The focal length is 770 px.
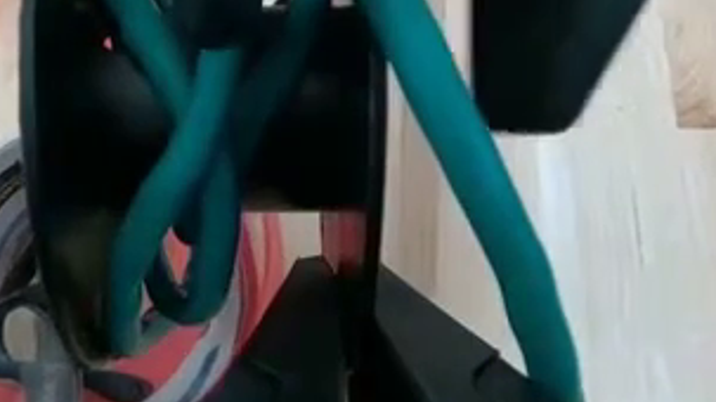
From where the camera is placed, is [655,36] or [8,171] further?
[655,36]

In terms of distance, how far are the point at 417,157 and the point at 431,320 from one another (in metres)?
0.177

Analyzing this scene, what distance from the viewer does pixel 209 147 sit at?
9.4cm

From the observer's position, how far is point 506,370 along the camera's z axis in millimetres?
74

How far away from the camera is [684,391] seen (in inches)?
9.05

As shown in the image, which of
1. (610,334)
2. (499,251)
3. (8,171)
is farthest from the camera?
(610,334)

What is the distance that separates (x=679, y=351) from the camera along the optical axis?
0.234 meters

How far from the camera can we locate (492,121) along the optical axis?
76 millimetres

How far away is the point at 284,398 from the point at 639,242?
201mm

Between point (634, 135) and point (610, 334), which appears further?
point (634, 135)

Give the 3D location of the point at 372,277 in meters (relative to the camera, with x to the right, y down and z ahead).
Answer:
(0.001, 0.008, 0.087)

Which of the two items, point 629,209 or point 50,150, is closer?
point 50,150

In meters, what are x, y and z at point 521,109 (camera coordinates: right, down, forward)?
(0.015, -0.009, 0.073)

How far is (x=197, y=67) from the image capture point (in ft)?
0.310

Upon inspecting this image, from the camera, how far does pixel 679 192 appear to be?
9.90 inches

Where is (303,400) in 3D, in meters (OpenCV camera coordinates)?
(-0.005, 0.017, 0.066)

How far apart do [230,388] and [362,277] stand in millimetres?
24

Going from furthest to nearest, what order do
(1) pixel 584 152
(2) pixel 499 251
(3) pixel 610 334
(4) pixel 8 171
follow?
(1) pixel 584 152 > (3) pixel 610 334 > (4) pixel 8 171 > (2) pixel 499 251

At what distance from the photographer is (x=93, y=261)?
0.098m

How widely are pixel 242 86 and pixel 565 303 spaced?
0.169 metres

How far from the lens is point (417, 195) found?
10.01 inches

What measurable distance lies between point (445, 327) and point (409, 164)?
17.7 centimetres
